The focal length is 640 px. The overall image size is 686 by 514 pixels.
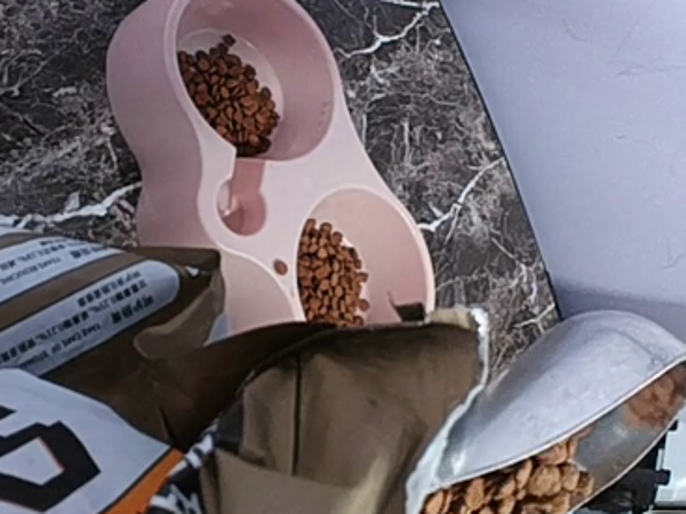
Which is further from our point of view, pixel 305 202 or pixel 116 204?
pixel 305 202

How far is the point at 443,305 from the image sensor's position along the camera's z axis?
549 millimetres

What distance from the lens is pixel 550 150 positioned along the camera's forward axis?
70.3cm

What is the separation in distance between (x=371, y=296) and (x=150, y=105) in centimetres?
21.6

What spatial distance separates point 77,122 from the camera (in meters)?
0.35

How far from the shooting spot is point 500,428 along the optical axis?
0.414ft

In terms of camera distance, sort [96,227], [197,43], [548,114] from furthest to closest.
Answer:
[548,114] > [197,43] > [96,227]

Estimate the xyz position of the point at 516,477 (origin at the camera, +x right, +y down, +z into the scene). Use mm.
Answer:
(44, 54, 149)

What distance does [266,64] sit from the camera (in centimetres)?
43.7

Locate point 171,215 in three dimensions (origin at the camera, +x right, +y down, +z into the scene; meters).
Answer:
(-0.095, -0.023, 0.348)

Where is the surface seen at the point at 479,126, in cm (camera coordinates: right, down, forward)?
(14.1, -13.1, 63.9)

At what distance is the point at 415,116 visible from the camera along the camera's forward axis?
567 millimetres

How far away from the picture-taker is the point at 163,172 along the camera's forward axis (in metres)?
0.36

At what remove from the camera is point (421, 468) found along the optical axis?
0.293 ft

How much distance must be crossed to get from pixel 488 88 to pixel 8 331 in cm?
65.8

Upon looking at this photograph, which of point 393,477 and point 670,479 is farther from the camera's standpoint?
point 670,479

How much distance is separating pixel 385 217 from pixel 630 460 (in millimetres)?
298

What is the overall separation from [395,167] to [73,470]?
0.46 meters

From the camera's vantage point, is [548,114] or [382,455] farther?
[548,114]

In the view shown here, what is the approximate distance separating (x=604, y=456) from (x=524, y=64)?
59.6cm

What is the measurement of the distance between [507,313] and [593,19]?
12.44 inches

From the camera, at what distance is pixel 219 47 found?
0.41 m

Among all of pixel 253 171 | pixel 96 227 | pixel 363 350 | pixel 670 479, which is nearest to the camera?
pixel 363 350
